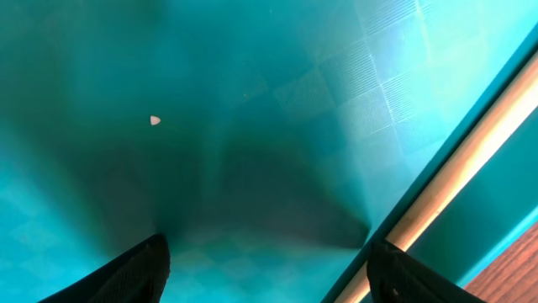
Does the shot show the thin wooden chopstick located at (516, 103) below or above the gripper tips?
The thin wooden chopstick located at (516, 103) appears above the gripper tips in the shot.
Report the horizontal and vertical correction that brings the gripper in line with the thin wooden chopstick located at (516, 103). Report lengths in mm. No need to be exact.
Move the gripper 64 millimetres right and 53 millimetres up.
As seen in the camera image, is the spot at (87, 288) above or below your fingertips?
In the camera image, the spot at (87, 288) is below the fingertips.
